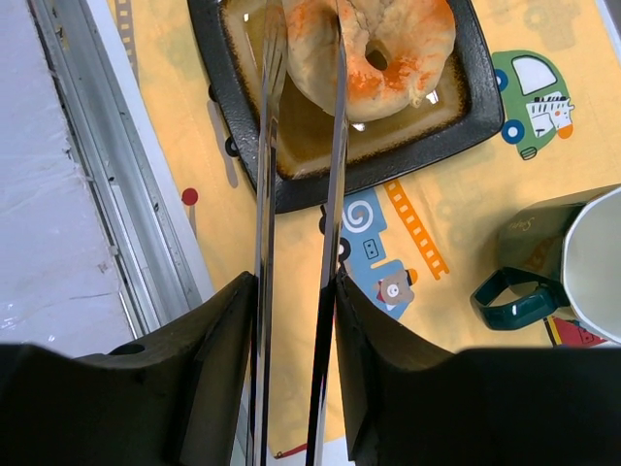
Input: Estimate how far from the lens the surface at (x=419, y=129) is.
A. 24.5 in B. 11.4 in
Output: B
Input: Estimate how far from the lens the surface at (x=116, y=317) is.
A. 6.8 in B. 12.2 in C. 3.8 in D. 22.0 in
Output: B
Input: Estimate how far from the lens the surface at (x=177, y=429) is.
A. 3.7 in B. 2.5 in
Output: B
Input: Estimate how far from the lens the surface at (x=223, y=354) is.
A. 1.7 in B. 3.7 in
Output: B
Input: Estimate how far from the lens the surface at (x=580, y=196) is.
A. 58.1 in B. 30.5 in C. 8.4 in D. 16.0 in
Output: C
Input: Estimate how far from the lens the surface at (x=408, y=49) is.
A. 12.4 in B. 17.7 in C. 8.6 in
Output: C
